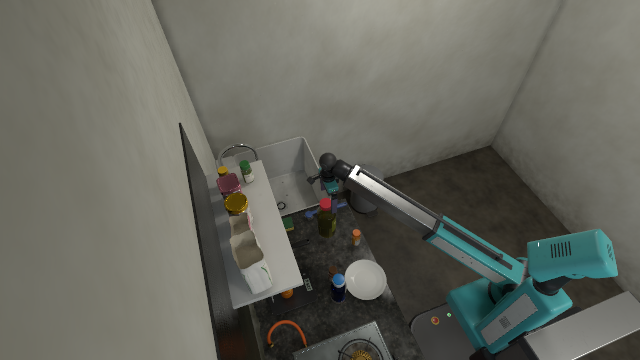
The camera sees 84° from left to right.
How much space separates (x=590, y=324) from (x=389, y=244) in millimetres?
1718

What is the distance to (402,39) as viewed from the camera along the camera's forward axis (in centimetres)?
213.2

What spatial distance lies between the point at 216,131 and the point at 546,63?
7.817 feet

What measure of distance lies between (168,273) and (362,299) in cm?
117.5

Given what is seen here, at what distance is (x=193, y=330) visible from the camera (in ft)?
2.19

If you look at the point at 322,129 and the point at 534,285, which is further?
the point at 322,129

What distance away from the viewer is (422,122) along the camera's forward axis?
2.80m

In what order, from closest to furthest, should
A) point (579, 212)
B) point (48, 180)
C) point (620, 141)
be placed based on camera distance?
point (48, 180) → point (620, 141) → point (579, 212)

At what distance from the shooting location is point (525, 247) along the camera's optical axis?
9.054 feet

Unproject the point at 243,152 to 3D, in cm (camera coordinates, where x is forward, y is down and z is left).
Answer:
(230.1, -17.8, 49.5)

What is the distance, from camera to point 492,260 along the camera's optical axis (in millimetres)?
1338

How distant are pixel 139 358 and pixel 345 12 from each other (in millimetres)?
1854

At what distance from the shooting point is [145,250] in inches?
21.31

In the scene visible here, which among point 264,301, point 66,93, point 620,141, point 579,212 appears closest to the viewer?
point 66,93

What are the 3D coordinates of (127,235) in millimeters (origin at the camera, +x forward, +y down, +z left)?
(489, 76, 265)

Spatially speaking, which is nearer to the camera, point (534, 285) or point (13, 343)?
point (13, 343)

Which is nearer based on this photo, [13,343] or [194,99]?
[13,343]

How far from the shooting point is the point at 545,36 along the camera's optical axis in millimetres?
2536

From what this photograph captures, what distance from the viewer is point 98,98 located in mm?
538

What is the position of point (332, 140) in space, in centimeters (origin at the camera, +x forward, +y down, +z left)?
(259.4, -28.8, -9.1)

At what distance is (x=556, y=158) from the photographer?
274.7 centimetres

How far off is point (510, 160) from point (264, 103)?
2350 mm

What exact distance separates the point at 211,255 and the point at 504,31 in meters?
2.37
